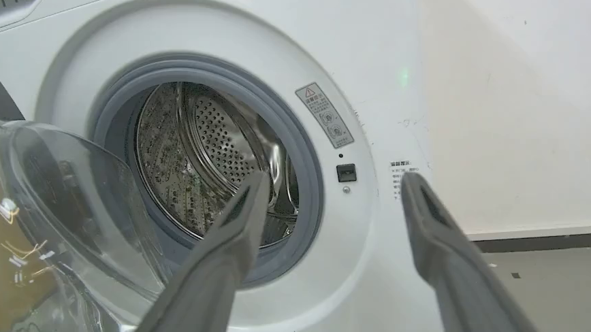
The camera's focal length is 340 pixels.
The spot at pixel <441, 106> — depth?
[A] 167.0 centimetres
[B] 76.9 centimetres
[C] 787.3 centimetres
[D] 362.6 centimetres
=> [B]
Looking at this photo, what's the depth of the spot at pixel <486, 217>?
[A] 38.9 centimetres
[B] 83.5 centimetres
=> [B]
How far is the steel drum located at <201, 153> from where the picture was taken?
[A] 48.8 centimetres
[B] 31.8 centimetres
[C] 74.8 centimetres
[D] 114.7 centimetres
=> [A]
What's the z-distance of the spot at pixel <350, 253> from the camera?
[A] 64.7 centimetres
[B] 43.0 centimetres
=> [B]
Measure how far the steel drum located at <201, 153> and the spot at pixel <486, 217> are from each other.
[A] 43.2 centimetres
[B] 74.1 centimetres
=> [B]
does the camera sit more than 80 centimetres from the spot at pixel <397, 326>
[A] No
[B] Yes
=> [A]
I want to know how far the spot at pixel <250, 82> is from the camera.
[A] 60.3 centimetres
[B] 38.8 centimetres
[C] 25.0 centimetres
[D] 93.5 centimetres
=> [B]
